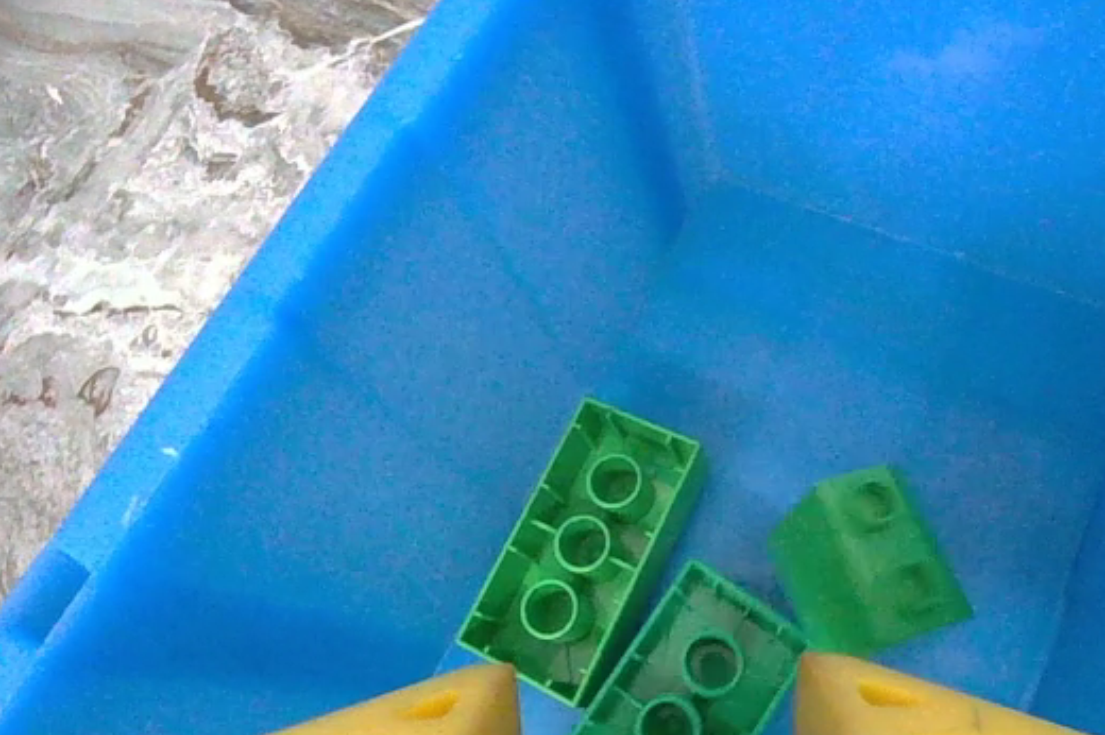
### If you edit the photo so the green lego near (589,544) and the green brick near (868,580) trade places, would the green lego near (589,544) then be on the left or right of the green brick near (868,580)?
Right

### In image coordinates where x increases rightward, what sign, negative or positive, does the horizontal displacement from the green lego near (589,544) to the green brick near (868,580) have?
Positive

